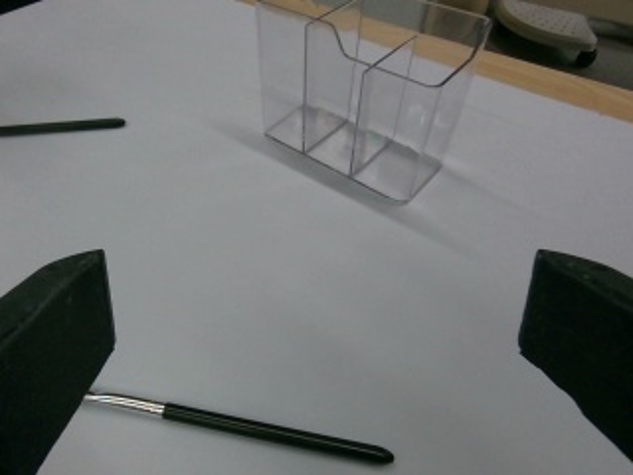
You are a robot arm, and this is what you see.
[request] does the camera sit more than 55 centimetres from the point at (359, 351)
Write 1 for yes and 0 for no.
[reply] 0
[request] is the camera less than 80 centimetres away from the point at (244, 131)
Write 1 for yes and 0 for no.
[reply] 1
[request] I need to know which is nearer the camera, the point at (24, 351) or the point at (307, 291). Answer in a sentence.
[reply] The closer one is the point at (24, 351).
[request] Distance of the point at (459, 177) from the lens? Answer in a sentence.
[reply] That's 31.0 centimetres.
[request] distance from camera to the point at (307, 179)? Tell me briefly.
[reply] 30.4 centimetres, roughly.
[request] The point at (139, 432) is how far from the camera? Tell me briefly.
[reply] Looks like 18.7 centimetres.
[request] From the point at (307, 179), how far is the point at (459, 177)? Tell me briefly.
[reply] Looks like 10.6 centimetres.
